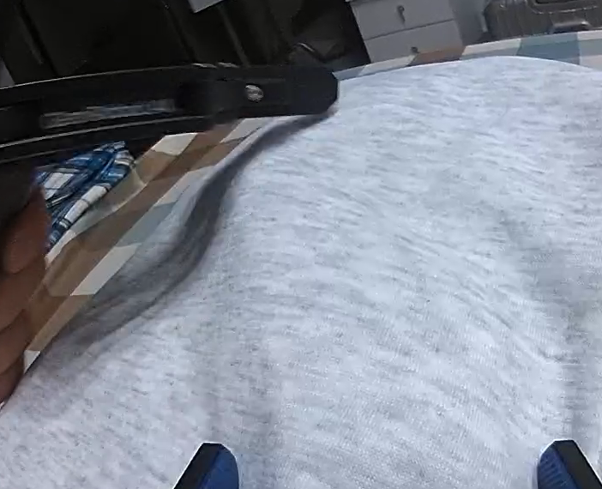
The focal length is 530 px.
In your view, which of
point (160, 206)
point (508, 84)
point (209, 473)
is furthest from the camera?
point (160, 206)

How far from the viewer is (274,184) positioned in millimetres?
157

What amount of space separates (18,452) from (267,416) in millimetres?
85

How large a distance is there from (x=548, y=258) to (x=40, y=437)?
148mm

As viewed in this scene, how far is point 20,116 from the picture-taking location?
103 millimetres

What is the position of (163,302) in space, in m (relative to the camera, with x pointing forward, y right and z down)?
(0.150, -0.040, 0.016)

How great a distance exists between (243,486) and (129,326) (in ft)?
0.216

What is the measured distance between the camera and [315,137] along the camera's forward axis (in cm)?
17.0

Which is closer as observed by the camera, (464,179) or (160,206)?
(464,179)

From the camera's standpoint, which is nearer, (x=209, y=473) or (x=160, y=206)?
(x=209, y=473)

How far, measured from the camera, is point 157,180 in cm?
53.1

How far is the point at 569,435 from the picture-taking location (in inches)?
3.67

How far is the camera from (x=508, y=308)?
0.114m

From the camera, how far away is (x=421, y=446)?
0.097m

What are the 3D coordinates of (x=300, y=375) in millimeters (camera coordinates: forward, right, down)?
(114, 0, 28)

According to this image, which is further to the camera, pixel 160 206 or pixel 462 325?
pixel 160 206

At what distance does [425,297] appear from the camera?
0.392 feet

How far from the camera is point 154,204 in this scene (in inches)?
18.61

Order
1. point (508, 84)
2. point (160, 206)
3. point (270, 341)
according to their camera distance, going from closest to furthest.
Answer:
point (270, 341) → point (508, 84) → point (160, 206)

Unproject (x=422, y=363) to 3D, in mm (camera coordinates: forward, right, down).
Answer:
(108, 26, 25)

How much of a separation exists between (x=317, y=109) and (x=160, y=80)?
0.066 meters

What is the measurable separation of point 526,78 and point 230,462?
150mm

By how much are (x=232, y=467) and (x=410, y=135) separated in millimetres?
110
